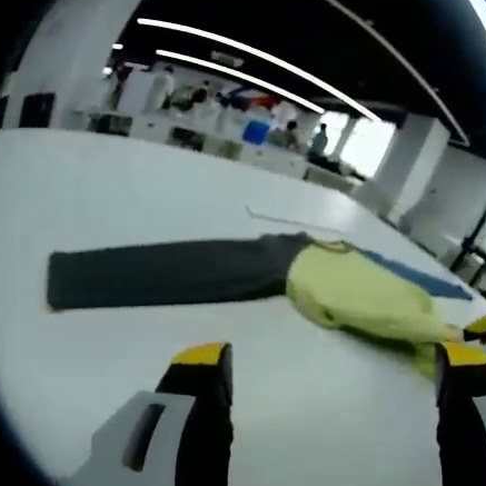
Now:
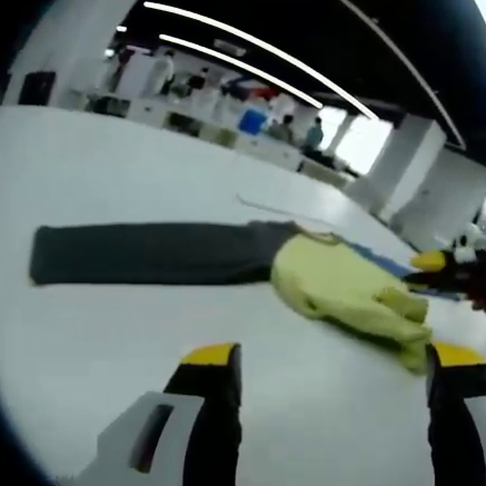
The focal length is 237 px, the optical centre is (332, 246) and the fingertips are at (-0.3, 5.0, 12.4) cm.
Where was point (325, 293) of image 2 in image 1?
[340, 302]
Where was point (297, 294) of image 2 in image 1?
[314, 305]
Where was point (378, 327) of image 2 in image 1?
[393, 332]
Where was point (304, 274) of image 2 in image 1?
[318, 284]
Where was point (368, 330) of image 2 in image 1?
[384, 336]
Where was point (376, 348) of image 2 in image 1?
[392, 353]
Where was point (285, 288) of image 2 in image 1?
[301, 301]
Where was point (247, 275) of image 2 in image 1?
[263, 290]
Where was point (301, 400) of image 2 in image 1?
[320, 408]
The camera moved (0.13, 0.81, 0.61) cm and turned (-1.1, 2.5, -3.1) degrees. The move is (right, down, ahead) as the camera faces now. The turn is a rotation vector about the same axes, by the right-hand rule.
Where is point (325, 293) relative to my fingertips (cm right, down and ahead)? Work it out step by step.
In image 1: (340, 302)
Lens distortion: small
Corrected for the turn = (340, 302) rotated by (1.1, -2.5, 3.1) degrees = (327, 297)
Disparity in y = 297 - 293 = 4 px, too small to triangulate
Depth ≈ 30.1 cm
Right of the camera = (x - centre x) × depth / focal length = (325 - 332) × 30.1 / 237 = -0.9 cm
Down from the camera = (y - centre y) × depth / focal length = (293 - 246) × 30.1 / 237 = 6.0 cm
Offset = (right, down, depth) - fingertips = (-0.9, 6.0, 30.1) - (-0.3, 5.0, 12.4) = (-0.6, 1.0, 17.7) cm
Would the fingertips close on that exact spot? no
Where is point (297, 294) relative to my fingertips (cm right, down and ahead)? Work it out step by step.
In image 1: (314, 305)
Lens distortion: small
Corrected for the turn = (314, 305) rotated by (1.1, -2.5, 3.1) degrees = (301, 299)
Disparity in y = 299 - 294 = 5 px, too small to triangulate
Depth ≈ 28.0 cm
Right of the camera = (x - centre x) × depth / focal length = (297 - 332) × 28.0 / 237 = -4.1 cm
Down from the camera = (y - centre y) × depth / focal length = (294 - 246) × 28.0 / 237 = 5.7 cm
Offset = (right, down, depth) - fingertips = (-4.1, 5.7, 28.0) - (-0.3, 5.0, 12.4) = (-3.8, 0.7, 15.6) cm
Would the fingertips close on that exact spot? no
